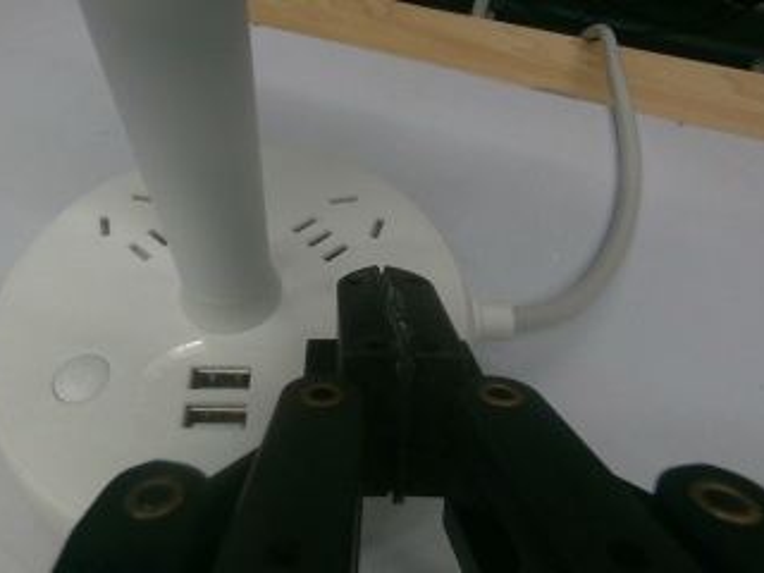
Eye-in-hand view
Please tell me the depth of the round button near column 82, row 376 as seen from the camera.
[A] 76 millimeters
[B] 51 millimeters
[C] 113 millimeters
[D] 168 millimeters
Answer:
[C]
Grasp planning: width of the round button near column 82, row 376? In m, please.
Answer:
0.012 meters
